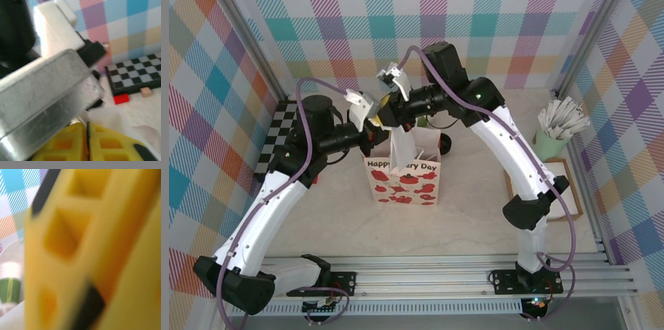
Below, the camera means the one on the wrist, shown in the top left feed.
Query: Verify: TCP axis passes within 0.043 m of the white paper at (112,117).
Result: Yes.
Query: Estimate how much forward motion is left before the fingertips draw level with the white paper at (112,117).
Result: 0.015 m.
